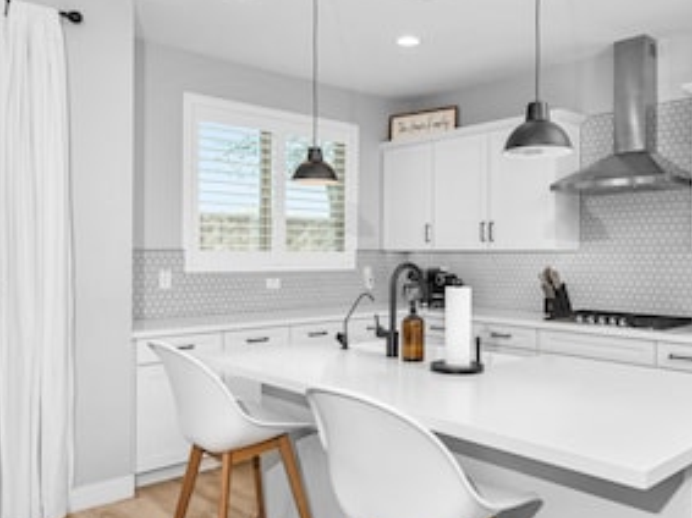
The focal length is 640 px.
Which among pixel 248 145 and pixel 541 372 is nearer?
pixel 541 372

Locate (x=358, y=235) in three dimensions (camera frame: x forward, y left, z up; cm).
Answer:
(546, -13, 20)

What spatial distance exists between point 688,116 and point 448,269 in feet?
7.29

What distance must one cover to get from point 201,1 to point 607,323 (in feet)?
9.87

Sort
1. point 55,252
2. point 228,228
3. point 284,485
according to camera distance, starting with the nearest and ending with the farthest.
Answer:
point 284,485 → point 55,252 → point 228,228

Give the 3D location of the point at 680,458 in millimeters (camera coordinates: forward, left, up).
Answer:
(1285, -692, -409)

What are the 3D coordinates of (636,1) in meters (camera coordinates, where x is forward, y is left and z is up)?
(3.34, -1.57, 1.38)

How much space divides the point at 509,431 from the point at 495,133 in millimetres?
3529

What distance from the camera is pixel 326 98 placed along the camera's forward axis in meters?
5.25

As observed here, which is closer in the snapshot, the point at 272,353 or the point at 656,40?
the point at 272,353

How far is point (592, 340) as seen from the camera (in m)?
3.75

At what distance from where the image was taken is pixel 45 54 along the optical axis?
313 cm

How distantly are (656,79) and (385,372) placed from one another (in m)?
2.98

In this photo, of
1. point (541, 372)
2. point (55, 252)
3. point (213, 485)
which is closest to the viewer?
point (541, 372)

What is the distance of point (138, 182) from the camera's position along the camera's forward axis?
4.28 meters

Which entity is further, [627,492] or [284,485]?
[284,485]

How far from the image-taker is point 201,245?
179 inches

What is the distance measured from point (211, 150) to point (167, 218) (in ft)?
1.92

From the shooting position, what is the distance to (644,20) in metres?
3.62

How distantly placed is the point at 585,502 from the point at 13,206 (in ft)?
8.99

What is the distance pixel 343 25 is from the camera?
3820 millimetres

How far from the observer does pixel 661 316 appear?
400 centimetres

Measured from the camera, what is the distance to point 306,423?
2359 mm
